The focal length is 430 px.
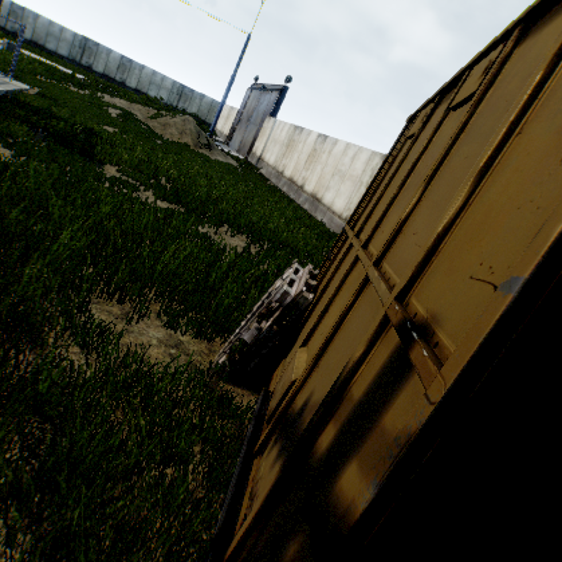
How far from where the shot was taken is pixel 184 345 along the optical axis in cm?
512

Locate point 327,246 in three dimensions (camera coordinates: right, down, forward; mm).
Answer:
(1524, -1147, 13782)

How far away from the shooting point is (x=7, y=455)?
9.60 ft

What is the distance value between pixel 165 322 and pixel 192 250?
243 centimetres

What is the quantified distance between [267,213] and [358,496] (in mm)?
12269

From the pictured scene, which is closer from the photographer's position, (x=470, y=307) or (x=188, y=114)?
(x=470, y=307)

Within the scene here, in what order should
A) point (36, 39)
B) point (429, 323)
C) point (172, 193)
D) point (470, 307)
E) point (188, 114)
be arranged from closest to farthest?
point (470, 307) < point (429, 323) < point (172, 193) < point (188, 114) < point (36, 39)

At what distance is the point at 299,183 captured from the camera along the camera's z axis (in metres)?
22.3

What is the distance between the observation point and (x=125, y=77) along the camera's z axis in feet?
156

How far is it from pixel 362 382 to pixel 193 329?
368 centimetres

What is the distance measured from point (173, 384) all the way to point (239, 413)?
27.7 inches

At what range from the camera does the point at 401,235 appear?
2.51 m

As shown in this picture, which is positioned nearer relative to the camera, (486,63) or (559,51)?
(559,51)

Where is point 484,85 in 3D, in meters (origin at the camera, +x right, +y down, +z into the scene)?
(1.14, -1.10, 2.34)

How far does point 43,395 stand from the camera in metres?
3.20

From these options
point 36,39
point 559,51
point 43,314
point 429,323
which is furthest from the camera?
point 36,39

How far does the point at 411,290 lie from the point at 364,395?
460 mm

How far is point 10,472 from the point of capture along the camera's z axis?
93.3 inches

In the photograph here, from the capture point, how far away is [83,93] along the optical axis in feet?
68.0

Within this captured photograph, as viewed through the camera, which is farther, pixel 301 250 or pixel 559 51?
pixel 301 250

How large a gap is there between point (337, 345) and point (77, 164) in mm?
8953

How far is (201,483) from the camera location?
3401 millimetres

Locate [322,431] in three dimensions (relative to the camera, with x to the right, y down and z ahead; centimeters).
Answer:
(18, 65, 191)
